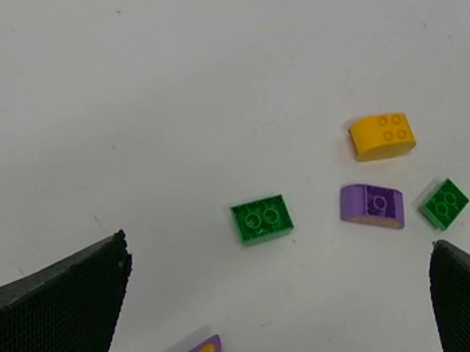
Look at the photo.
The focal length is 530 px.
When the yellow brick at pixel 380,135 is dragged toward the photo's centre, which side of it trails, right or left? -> Right.
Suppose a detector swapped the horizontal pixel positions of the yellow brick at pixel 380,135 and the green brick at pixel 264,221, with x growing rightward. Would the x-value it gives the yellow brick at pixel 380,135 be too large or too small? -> Too small.
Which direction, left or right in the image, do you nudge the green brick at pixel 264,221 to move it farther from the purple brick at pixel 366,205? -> Left.
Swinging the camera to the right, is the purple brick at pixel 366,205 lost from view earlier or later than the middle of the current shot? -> Later.
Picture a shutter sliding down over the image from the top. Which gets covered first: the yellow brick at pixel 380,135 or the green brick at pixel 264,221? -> The yellow brick.
